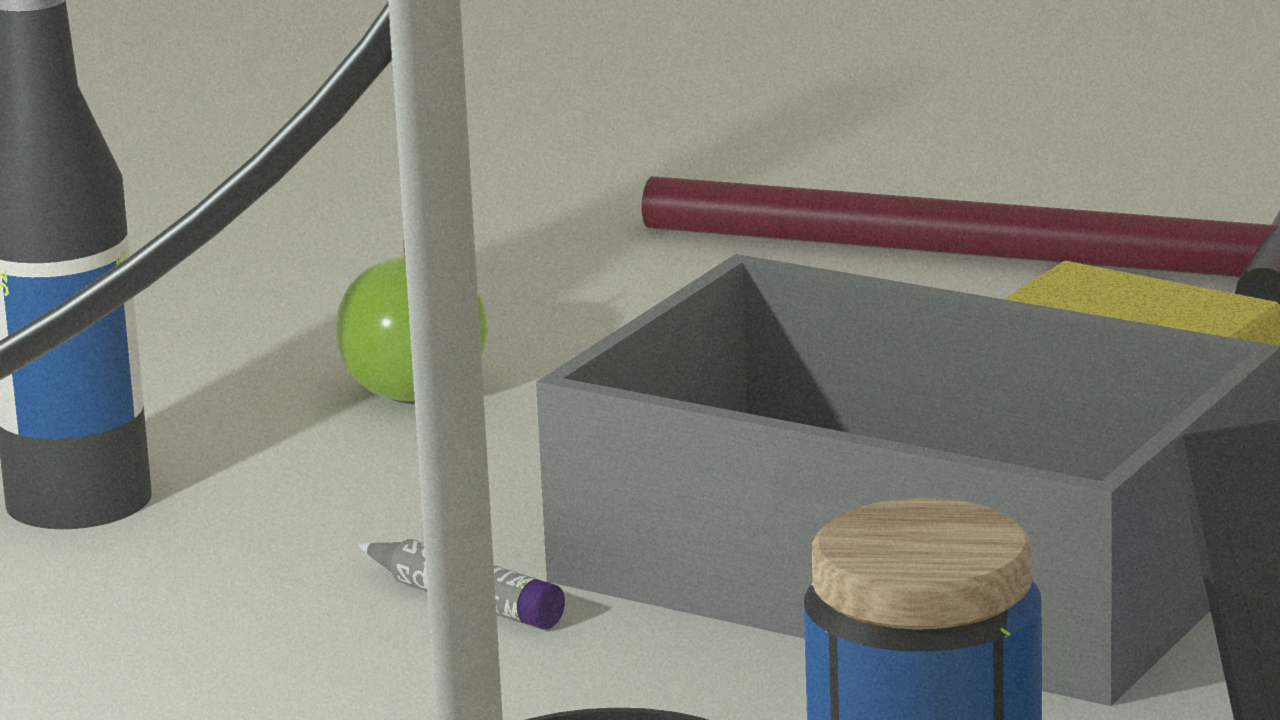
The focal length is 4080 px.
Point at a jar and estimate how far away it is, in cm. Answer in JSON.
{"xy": [923, 615], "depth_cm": 121.1}
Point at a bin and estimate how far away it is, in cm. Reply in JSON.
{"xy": [905, 379], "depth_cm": 164.2}
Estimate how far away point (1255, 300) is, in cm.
175.6
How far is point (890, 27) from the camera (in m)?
2.234
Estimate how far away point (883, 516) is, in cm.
125.5
